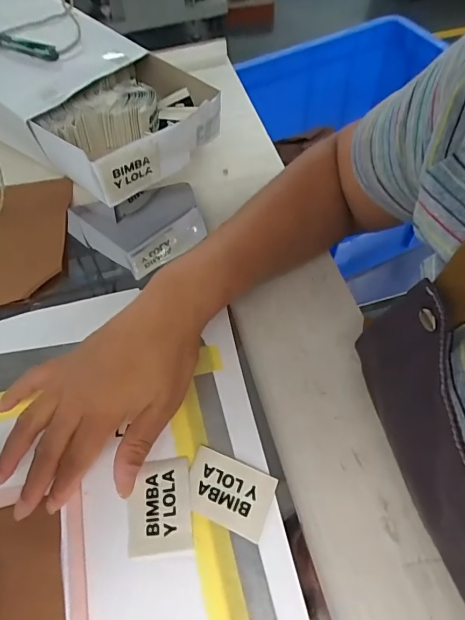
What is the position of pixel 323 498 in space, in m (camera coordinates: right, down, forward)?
(0.065, 0.134, 0.302)

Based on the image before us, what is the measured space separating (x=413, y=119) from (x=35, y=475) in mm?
331

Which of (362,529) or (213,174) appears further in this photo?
(213,174)

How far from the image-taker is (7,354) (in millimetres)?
351

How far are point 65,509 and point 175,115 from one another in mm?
386

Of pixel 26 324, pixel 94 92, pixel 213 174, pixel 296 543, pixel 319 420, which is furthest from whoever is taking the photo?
pixel 213 174

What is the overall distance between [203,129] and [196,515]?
13.72 inches

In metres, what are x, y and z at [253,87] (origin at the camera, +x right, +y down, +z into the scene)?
(0.040, -0.426, 0.806)

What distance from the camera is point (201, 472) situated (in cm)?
29.2

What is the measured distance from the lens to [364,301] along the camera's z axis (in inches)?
27.27

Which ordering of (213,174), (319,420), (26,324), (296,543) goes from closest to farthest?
(296,543) → (319,420) → (26,324) → (213,174)

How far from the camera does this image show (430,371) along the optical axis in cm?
22.1

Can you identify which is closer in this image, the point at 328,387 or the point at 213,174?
the point at 328,387

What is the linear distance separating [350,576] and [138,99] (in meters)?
0.451

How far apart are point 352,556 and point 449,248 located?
0.209 meters

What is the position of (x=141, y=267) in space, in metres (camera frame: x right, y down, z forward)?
(-0.105, -0.049, 0.480)

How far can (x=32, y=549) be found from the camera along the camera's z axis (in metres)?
0.269

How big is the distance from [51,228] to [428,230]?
355 millimetres

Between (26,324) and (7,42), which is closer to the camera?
(26,324)

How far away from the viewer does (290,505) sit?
0.290 meters

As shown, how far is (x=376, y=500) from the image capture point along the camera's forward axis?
301 mm

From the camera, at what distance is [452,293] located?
0.207 m

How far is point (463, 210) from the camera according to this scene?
0.217 m
